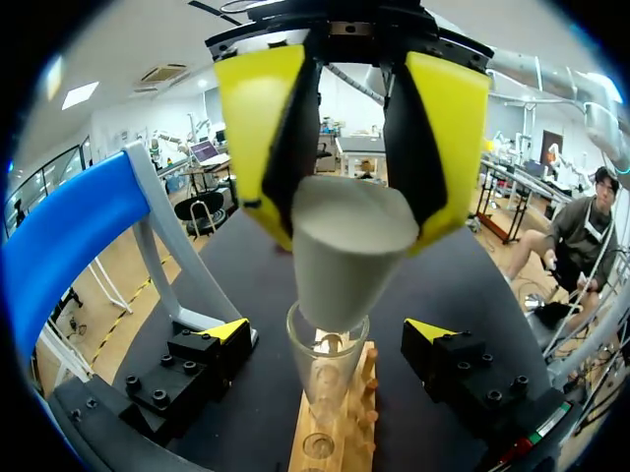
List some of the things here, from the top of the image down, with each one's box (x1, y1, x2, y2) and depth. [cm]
- white table: [336, 137, 386, 178]; 154.4 cm
- laptop: [190, 141, 229, 167]; 172.6 cm
- white table: [158, 158, 188, 179]; 207.7 cm

